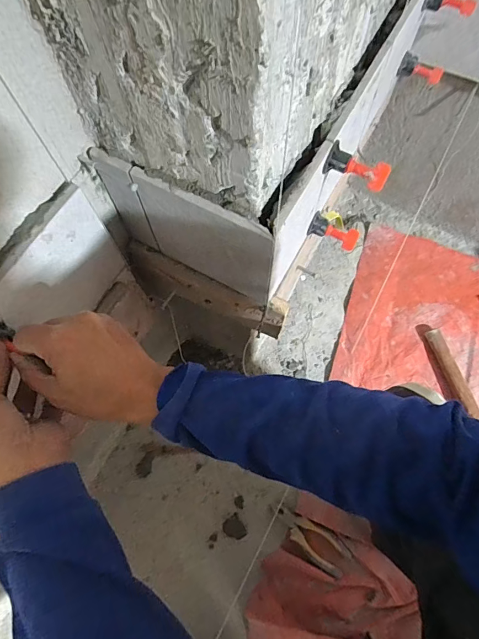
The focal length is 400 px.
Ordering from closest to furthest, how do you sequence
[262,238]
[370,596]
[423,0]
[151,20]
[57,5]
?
[151,20] → [57,5] → [262,238] → [423,0] → [370,596]

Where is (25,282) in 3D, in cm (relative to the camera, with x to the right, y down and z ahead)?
(-19.2, -3.3, 35.5)

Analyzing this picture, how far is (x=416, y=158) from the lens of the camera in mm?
788

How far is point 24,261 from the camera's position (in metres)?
0.341

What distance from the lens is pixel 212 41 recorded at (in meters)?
0.219

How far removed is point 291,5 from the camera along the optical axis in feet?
0.713

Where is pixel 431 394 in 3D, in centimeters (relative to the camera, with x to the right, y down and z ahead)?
(17.6, 6.8, 36.3)

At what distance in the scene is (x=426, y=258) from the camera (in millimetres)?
901

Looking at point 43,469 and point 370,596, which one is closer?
point 43,469

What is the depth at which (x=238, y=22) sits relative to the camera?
0.202m

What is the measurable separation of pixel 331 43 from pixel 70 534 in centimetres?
39.9

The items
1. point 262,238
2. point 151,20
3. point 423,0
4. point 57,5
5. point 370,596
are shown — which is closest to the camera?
point 151,20

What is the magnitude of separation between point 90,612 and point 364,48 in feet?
1.778

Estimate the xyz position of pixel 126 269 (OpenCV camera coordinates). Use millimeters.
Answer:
(-142, -64, 500)

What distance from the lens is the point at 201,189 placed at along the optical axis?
35.1 centimetres

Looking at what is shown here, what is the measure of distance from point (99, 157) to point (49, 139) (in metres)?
0.047

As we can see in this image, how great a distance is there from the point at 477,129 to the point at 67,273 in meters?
0.695

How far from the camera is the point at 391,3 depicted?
0.436 metres

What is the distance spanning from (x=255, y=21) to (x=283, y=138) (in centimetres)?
12.3

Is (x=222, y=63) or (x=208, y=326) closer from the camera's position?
(x=222, y=63)

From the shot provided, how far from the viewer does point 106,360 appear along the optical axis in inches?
11.57

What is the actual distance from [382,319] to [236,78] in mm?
718
